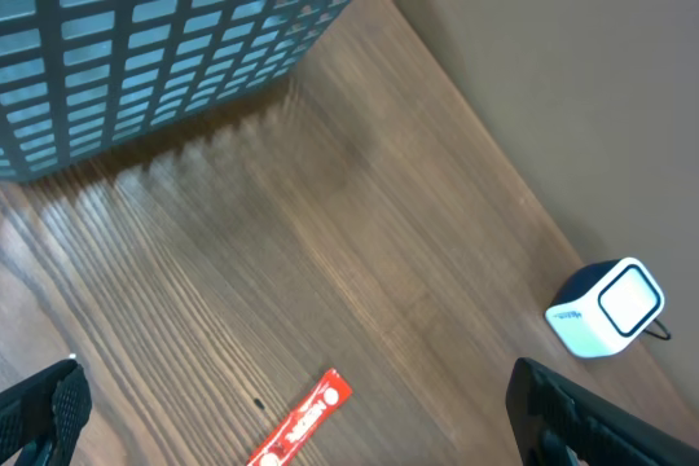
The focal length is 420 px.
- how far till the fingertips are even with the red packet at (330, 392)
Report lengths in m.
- 0.234 m
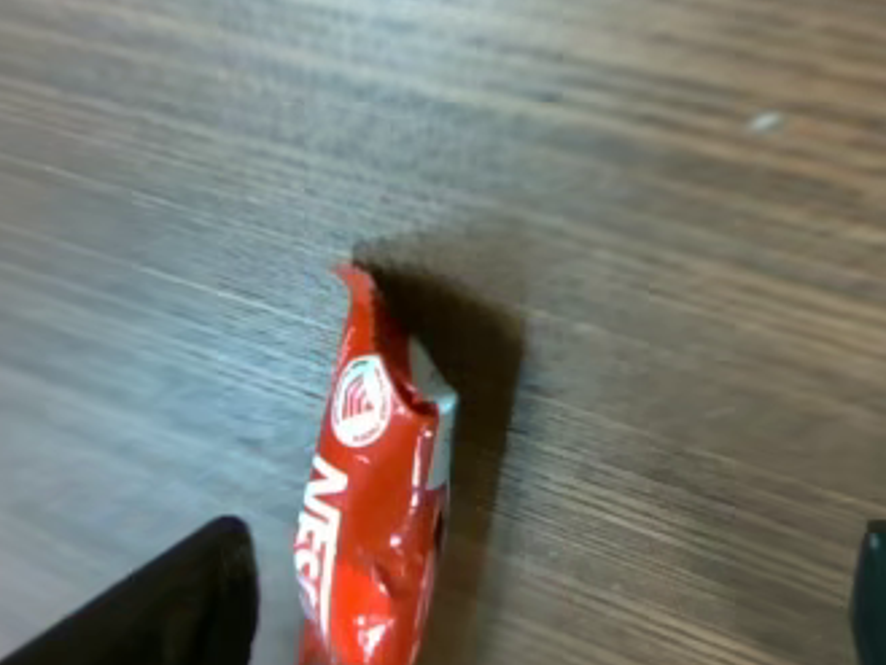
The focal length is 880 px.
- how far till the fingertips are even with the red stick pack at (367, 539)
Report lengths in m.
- 0.034 m
